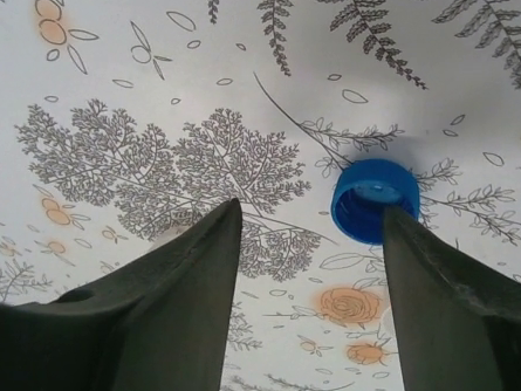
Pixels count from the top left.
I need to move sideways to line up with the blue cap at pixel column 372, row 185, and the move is 0.8 inches to the right.
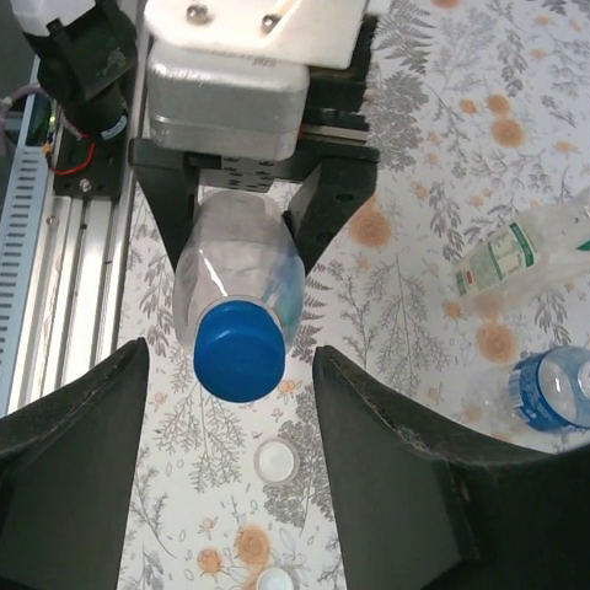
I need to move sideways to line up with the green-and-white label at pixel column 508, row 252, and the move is 9.2 inches to the right.
